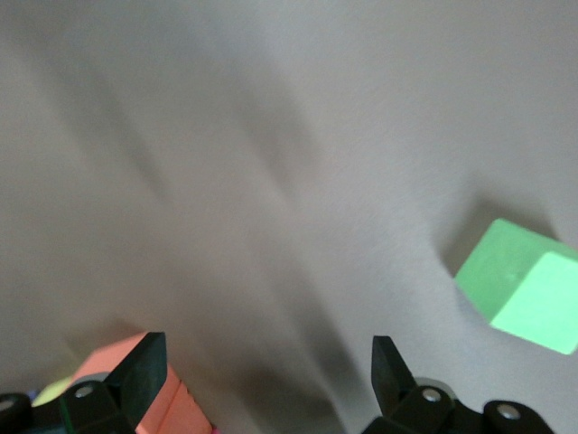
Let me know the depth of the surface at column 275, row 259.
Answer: The depth is 28.1 centimetres.
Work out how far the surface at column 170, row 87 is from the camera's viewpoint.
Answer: Depth: 24.2 centimetres.
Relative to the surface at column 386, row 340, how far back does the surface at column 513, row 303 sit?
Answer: 7.6 centimetres, approximately.
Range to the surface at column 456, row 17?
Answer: Its depth is about 22.2 centimetres.
